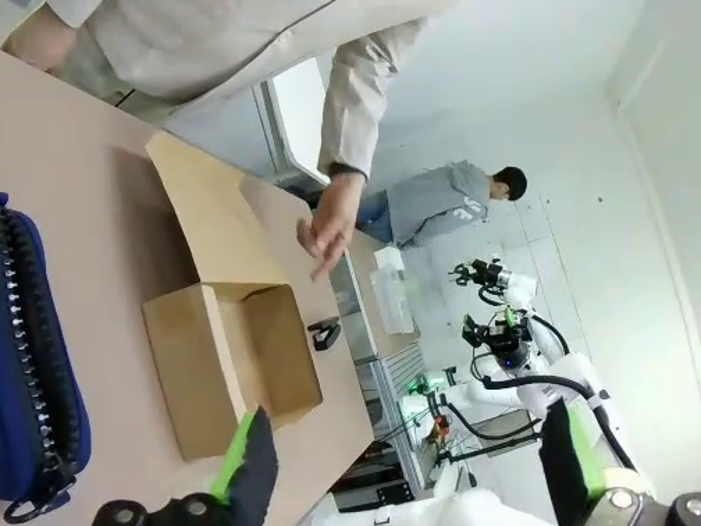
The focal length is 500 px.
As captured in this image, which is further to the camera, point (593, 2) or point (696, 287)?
point (696, 287)

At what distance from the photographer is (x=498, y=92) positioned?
2926 mm

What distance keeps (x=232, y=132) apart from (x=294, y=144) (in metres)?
0.61

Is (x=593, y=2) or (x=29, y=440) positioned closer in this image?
(x=29, y=440)

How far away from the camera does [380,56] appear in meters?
0.78

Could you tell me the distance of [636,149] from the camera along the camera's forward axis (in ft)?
9.93

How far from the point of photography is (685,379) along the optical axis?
113.89 inches

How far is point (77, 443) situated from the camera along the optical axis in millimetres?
286

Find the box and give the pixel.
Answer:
[232,361]

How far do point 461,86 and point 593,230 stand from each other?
1.31m

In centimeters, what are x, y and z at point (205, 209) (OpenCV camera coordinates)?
(-17.9, -6.6, 60.2)

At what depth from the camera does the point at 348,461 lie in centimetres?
94.0

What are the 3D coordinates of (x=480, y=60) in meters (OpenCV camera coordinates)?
(0.696, -1.102, 2.525)

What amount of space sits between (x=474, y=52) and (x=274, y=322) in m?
2.19

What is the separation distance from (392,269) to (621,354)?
187.0 centimetres

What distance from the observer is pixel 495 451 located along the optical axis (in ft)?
7.83

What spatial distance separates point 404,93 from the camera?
107.14 inches

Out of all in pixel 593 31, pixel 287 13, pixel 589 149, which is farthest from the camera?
pixel 589 149
